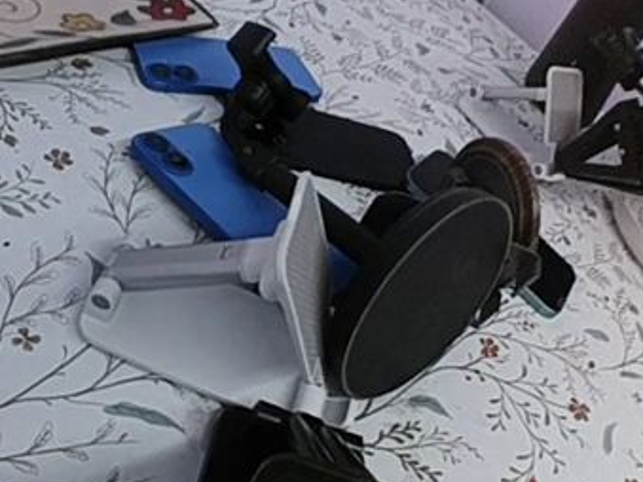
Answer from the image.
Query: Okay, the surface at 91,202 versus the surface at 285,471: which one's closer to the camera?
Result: the surface at 285,471
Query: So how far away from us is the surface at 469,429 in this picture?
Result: 0.332 m
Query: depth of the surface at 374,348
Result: 0.279 m
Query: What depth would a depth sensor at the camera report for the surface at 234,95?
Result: 0.414 m
